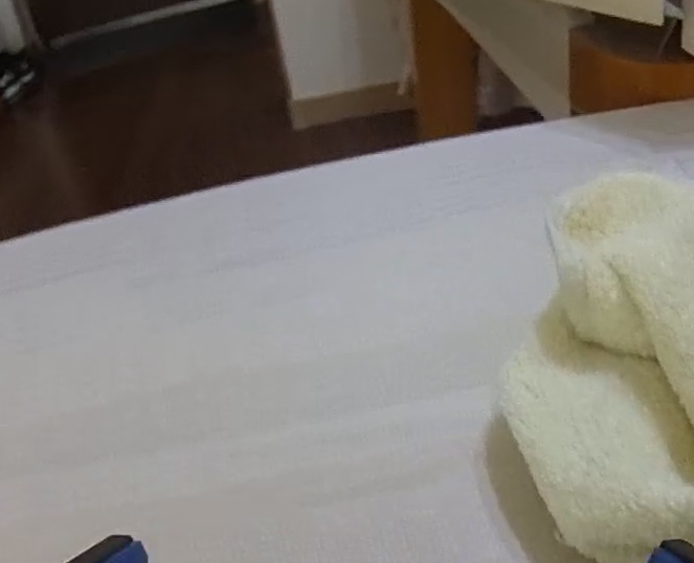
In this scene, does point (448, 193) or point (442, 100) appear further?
point (442, 100)

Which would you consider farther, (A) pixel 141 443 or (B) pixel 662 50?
(B) pixel 662 50

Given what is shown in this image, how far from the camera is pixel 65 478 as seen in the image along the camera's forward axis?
23.8cm

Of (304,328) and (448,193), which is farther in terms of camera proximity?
(448,193)

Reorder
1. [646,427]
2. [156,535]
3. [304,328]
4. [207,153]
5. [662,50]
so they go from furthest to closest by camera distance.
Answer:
[207,153]
[662,50]
[304,328]
[156,535]
[646,427]

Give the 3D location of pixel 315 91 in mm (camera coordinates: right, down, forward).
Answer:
(-82, -480, 1941)

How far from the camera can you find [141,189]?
6.156 feet

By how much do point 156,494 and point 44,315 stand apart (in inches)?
5.05

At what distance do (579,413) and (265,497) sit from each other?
3.60 inches

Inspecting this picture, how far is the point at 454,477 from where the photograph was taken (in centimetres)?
21.2

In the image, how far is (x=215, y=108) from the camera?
2.215 meters

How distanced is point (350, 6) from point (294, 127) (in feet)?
1.142

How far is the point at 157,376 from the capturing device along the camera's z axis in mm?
273

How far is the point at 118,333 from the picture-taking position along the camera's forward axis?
298mm

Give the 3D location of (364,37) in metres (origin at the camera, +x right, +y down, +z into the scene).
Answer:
(0.039, -0.601, 1.863)

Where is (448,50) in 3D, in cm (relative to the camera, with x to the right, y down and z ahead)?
(13.5, -31.8, 103.8)

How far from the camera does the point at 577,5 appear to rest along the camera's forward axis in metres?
0.402

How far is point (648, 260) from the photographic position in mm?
203

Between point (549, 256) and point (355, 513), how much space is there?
13.5cm

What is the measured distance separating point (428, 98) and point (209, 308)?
849mm

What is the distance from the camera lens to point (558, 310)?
8.88 inches

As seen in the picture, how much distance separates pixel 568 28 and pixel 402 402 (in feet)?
1.009

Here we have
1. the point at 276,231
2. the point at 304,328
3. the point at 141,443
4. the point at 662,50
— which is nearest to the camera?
the point at 141,443
